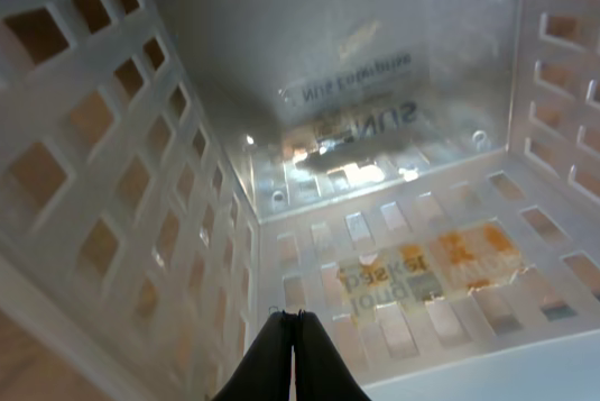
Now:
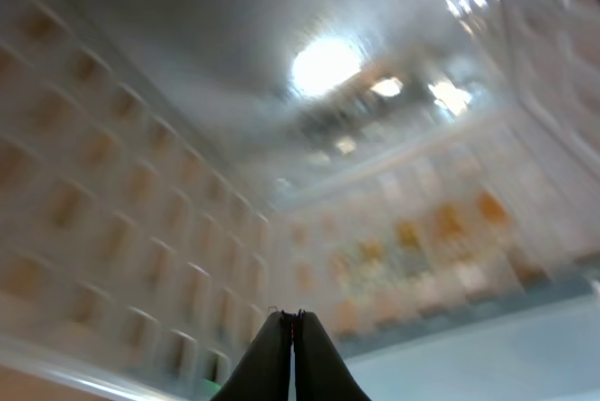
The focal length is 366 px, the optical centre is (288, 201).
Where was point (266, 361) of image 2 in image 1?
on the gripper
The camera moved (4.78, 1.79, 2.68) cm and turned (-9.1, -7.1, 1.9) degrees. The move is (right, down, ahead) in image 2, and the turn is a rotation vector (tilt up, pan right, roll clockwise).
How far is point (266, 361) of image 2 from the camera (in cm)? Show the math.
Same point in image 1: it moves with the camera, so can't triangulate
Depth ≈ 6.6 cm
